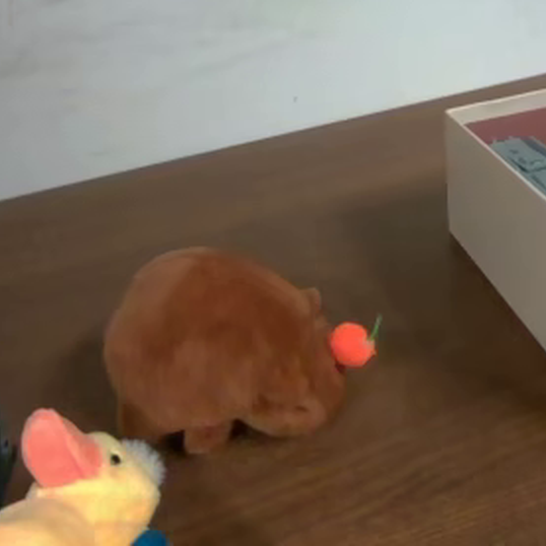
The estimated width of the brown plush near (217, 336) is 10.4 cm.
Comparing the brown plush near (217, 336) and the yellow plush near (89, 505), the smaller distance from the camera belongs to the yellow plush.
